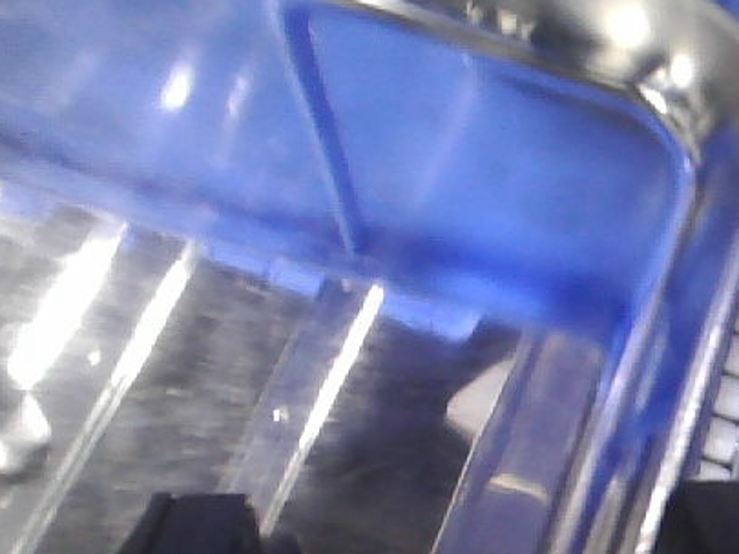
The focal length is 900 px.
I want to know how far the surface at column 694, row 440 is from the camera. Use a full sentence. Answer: Looking through the camera, the surface at column 694, row 440 is about 6.0 inches away.
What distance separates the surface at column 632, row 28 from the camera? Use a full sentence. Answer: The camera is separated from the surface at column 632, row 28 by 7.3 inches.
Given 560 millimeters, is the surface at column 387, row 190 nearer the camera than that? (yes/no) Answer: Yes
